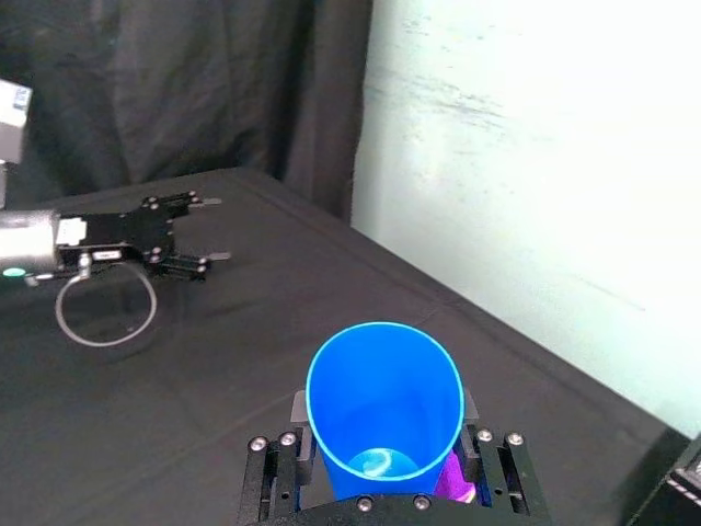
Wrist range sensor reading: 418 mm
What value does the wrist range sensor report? 418 mm
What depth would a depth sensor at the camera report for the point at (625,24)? Approximately 544 mm.
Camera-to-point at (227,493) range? 327 mm from the camera.
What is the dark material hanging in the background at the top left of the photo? It is a black cloth or curtain.
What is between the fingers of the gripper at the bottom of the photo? A blue cup
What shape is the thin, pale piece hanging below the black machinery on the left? It is shaped like a round ring.
